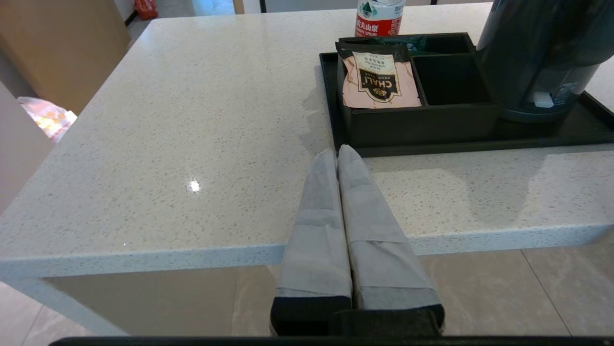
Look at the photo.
Q1. I'm trying to figure out if pixel column 282, row 20 or pixel column 30, row 243 is closer to the camera. Which?
A1. pixel column 30, row 243

Q2. Judge whether pixel column 292, row 23 lies more than 20 cm away from the camera. Answer yes or no.
A2. yes

Q3. As seen in the photo, which lies farther from the camera: pixel column 235, row 139 or pixel column 414, row 103?
A3. pixel column 235, row 139

Q4. Give an estimate of the distance between pixel column 292, row 23 and pixel column 235, row 139. In cm, please. Number only.
A4. 32.4

